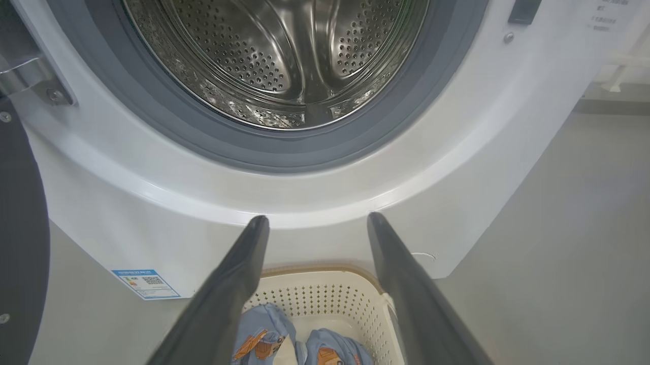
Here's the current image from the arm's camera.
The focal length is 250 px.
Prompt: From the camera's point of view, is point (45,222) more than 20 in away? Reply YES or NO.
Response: NO

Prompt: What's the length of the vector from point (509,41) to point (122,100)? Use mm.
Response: approx 347 mm

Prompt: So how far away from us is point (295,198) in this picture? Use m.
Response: 0.322 m.

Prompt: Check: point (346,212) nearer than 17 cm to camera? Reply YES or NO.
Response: NO

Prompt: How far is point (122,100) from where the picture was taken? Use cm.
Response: Close to 21.9 cm.

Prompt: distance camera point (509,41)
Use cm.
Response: Maybe 20.9 cm.

